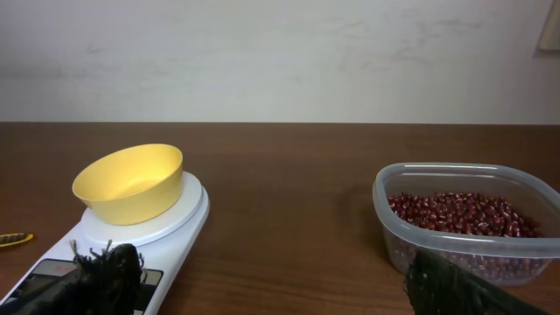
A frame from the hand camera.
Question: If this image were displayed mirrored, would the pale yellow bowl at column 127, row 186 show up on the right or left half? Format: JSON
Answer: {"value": "right"}

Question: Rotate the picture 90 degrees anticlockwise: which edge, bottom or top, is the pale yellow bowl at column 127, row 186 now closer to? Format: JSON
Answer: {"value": "bottom"}

